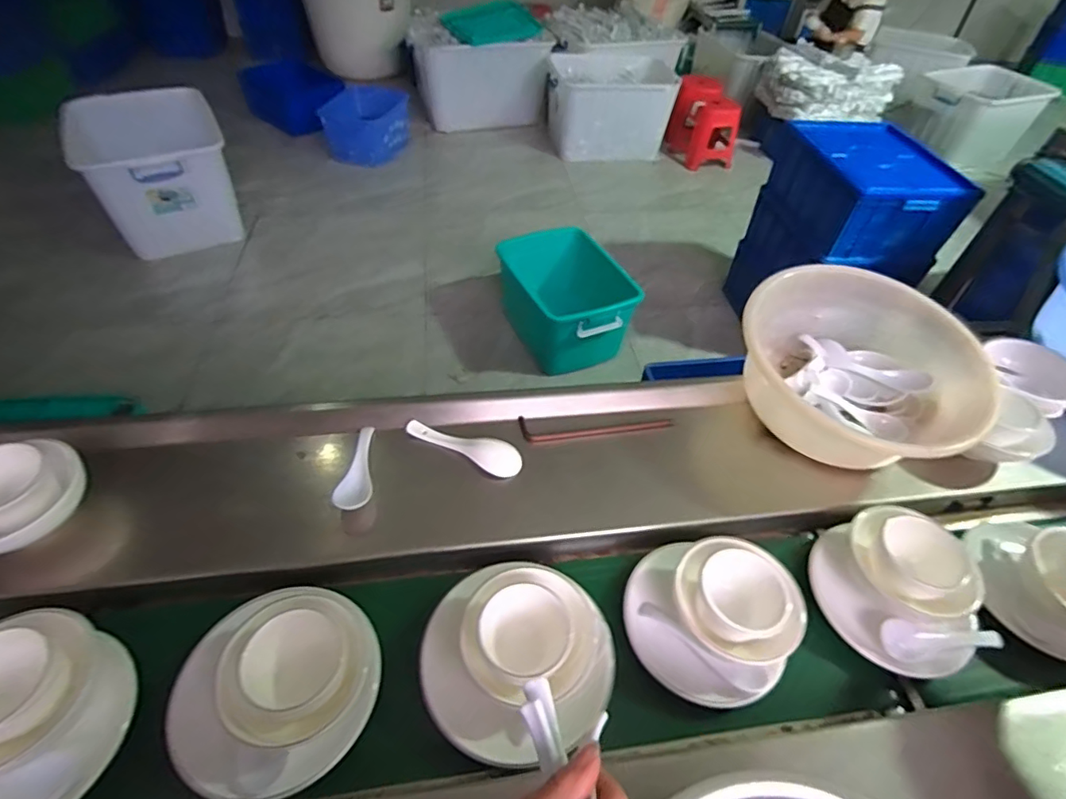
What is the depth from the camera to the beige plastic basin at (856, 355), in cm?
64.1
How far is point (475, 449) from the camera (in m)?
0.592
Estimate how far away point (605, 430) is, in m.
0.642
